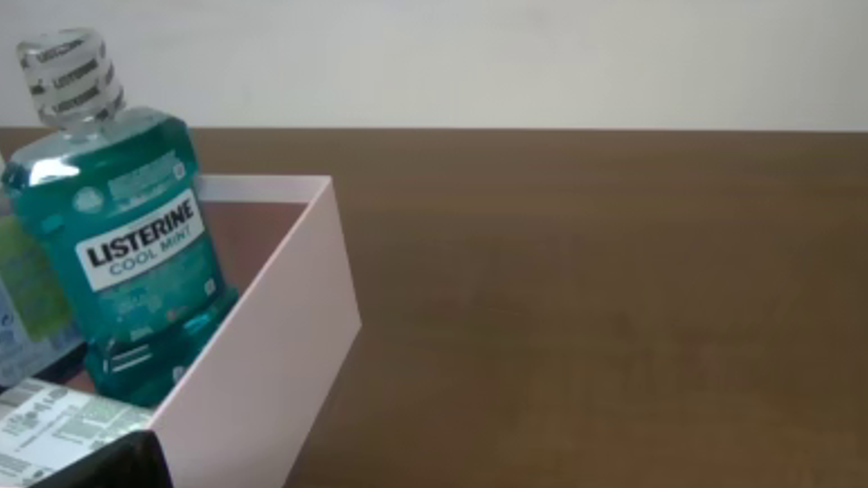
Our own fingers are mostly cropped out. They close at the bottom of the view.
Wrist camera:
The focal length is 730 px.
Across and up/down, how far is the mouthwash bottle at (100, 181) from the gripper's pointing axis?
Left 17.7 cm / down 4.6 cm.
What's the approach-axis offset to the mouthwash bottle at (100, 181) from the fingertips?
20.7 cm.
